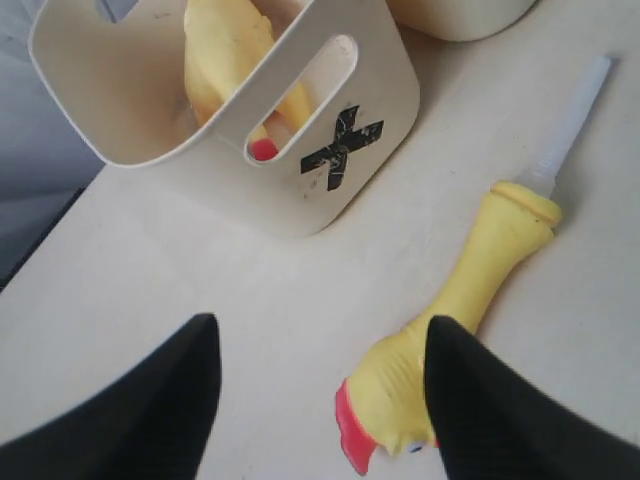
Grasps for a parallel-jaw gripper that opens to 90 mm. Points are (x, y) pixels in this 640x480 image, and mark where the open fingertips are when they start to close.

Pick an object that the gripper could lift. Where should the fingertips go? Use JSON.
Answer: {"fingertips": [[452, 246], [538, 287]]}

